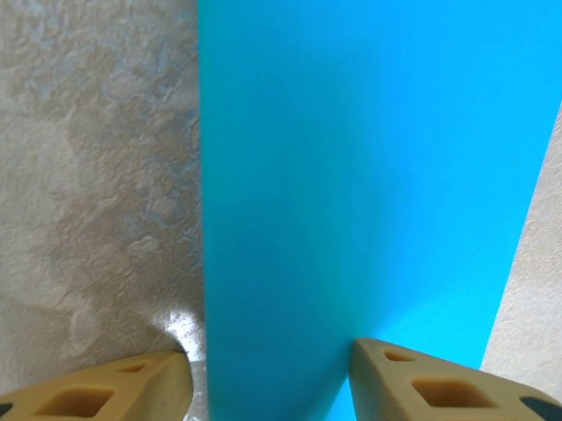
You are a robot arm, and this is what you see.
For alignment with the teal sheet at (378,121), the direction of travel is right.
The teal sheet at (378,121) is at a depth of 8 centimetres.
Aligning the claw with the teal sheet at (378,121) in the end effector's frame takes 2 centimetres to the right and 6 centimetres up.
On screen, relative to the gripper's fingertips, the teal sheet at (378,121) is higher.
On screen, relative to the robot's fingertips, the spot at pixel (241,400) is lower.
